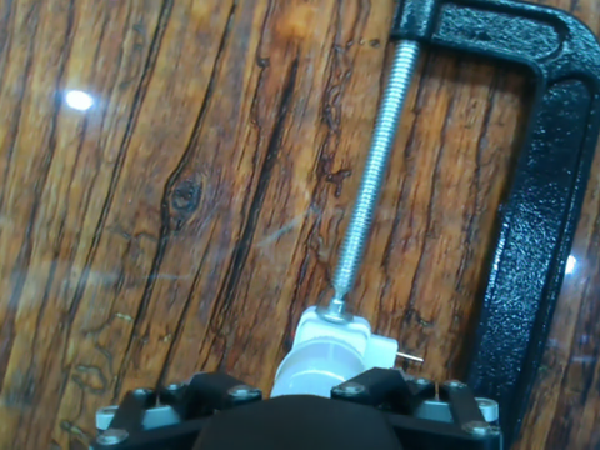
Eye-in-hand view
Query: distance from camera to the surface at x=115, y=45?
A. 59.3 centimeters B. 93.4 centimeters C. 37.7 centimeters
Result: C
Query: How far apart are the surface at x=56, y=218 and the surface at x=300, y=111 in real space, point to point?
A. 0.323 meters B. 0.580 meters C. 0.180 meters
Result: C
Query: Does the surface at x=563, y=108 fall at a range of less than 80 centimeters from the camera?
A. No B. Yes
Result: B
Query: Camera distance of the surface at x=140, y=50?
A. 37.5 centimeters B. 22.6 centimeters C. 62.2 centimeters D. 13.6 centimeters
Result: A
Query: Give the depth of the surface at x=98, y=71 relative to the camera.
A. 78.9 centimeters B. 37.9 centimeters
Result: B
